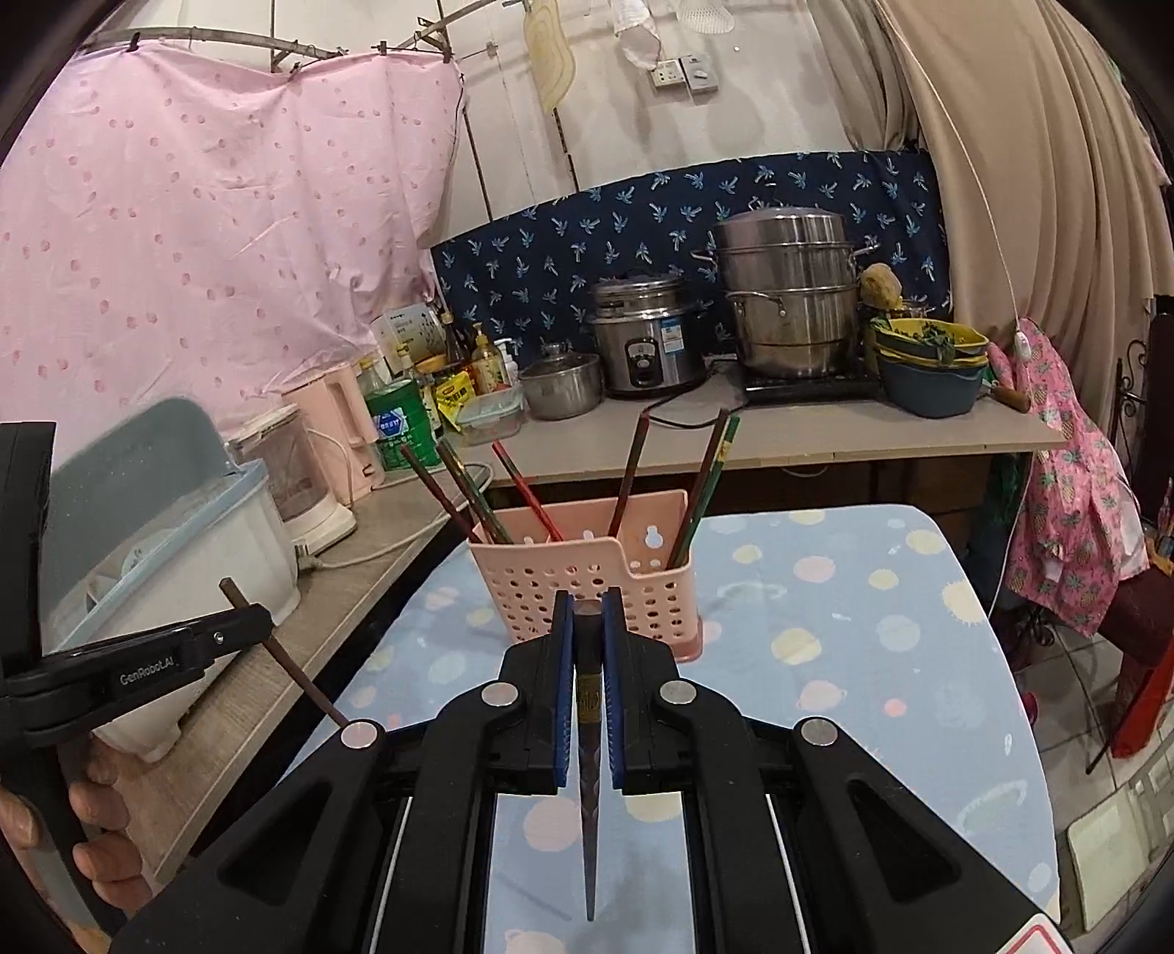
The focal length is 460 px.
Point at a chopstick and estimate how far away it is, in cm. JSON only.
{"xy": [413, 461], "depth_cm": 35.4}
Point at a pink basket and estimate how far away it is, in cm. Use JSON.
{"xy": [523, 574], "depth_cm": 37.3}
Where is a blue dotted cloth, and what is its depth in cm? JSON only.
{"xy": [850, 614], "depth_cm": 37.7}
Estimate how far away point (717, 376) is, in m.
1.046
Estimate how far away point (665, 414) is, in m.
0.876
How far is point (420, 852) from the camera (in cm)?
3.8
